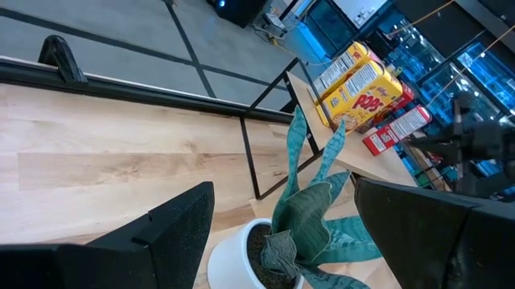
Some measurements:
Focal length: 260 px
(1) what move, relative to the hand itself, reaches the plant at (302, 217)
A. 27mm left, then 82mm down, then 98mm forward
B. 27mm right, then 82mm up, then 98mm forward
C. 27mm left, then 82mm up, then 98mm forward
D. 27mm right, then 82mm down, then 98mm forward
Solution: D
